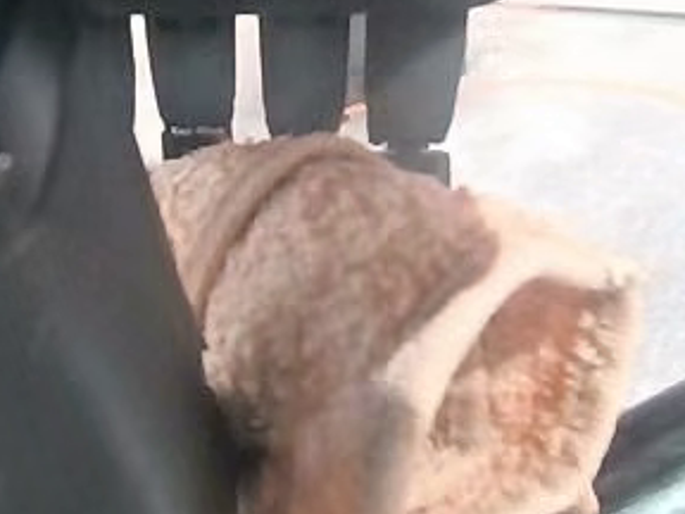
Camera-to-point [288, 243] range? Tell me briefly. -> Maybe 8.5 cm.
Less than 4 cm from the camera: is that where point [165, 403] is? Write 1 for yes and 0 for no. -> 0
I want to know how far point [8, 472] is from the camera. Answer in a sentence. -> That's 6.5 cm.
